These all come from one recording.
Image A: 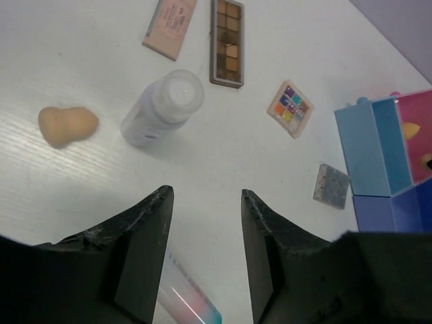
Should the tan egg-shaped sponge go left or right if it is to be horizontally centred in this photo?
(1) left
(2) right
2
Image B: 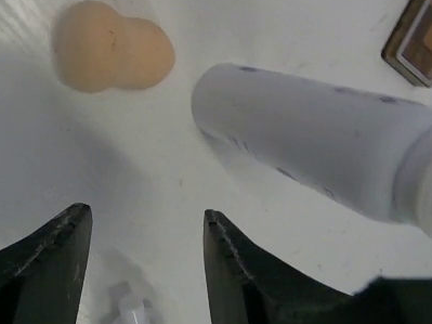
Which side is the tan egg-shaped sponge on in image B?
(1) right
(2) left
2
